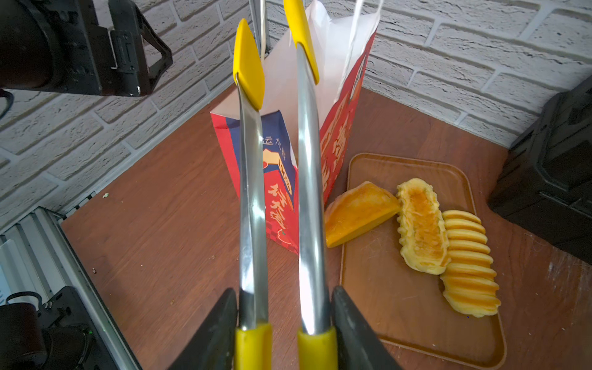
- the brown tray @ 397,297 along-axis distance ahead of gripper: 15.7 centimeters
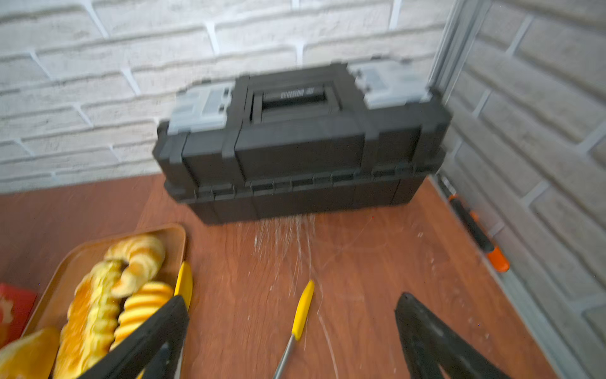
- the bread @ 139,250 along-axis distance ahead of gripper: 19.0 centimeters
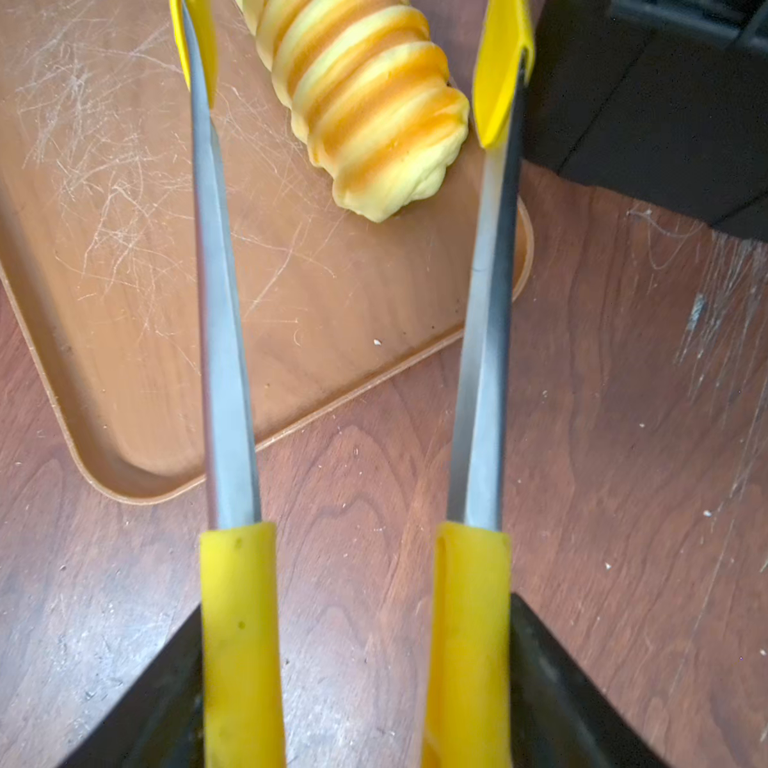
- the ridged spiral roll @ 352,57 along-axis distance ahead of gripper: 13.2 centimeters
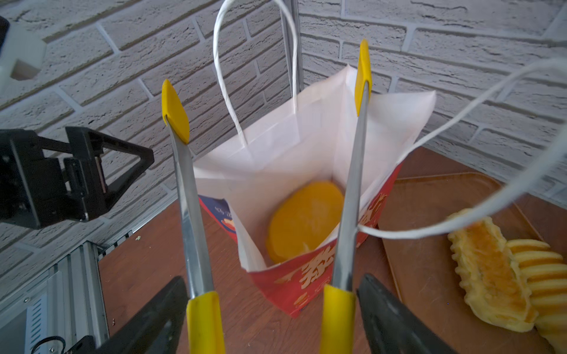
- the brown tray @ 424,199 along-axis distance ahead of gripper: 26.2 centimeters
